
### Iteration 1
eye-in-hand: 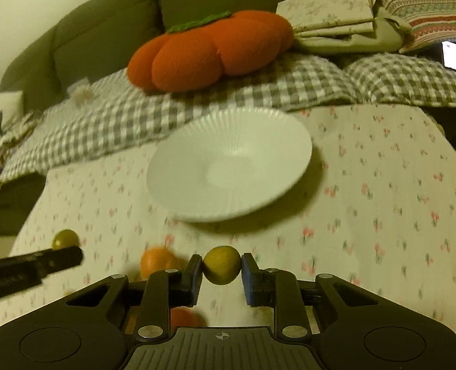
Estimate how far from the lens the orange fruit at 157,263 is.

0.219 m

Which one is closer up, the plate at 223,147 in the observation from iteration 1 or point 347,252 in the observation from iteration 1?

point 347,252 in the observation from iteration 1

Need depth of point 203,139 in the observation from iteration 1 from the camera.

0.365 m


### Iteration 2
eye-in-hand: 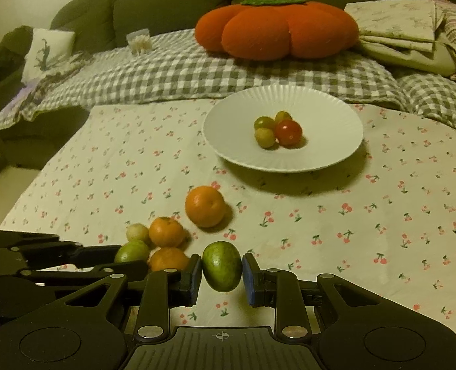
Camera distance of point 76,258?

0.168 m

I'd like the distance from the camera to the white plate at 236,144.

0.313 m

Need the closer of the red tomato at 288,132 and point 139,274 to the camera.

point 139,274


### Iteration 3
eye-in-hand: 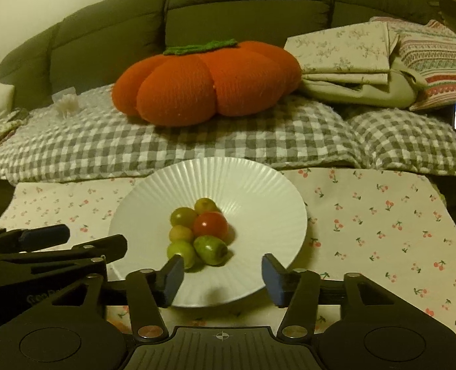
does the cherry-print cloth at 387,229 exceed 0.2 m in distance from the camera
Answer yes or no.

yes

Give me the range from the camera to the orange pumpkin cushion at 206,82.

0.337 m

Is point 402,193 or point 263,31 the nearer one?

point 402,193

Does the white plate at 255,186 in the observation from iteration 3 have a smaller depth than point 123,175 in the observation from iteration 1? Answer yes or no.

yes

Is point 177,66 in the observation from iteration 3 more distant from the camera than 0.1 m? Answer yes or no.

yes

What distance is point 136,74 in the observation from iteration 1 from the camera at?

0.425 m

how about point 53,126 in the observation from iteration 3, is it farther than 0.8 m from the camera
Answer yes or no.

no

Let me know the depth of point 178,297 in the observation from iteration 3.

0.181 m

